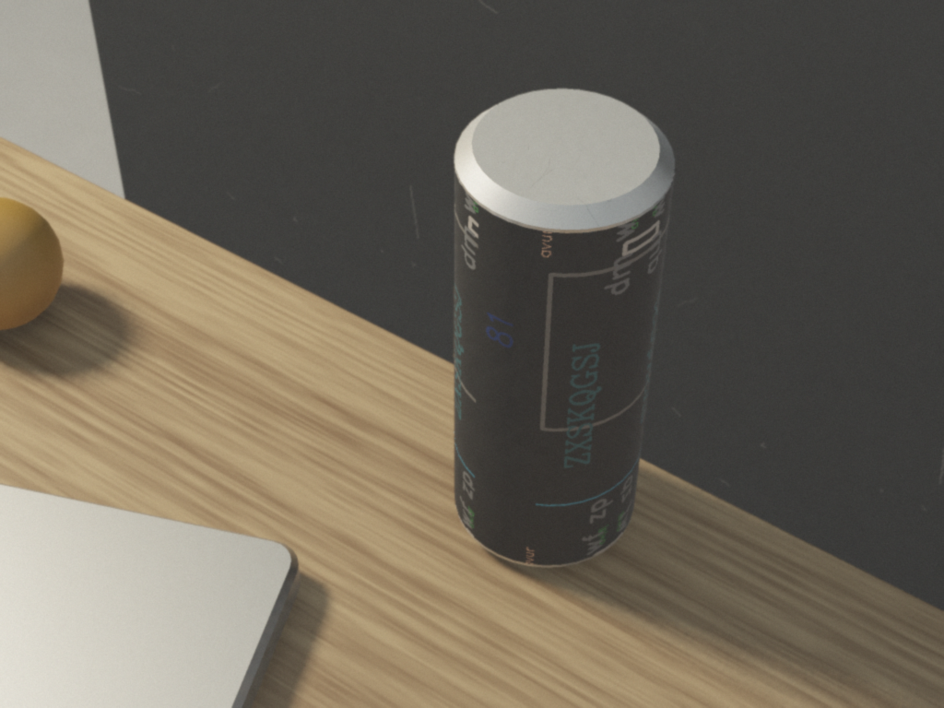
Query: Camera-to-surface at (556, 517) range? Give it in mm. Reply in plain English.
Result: 449 mm, roughly.
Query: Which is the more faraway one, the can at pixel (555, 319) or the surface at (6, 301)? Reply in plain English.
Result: The surface at (6, 301).
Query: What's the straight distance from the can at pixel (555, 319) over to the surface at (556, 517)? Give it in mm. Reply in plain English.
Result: Approximately 75 mm.
